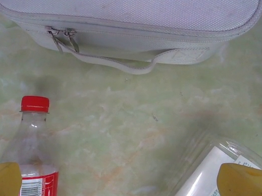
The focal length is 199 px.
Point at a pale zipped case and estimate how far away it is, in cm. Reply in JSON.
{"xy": [126, 18], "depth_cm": 17.2}
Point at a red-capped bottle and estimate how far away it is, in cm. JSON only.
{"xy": [32, 154], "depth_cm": 25.2}
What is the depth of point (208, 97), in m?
0.248
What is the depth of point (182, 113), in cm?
24.8
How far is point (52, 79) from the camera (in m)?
0.264
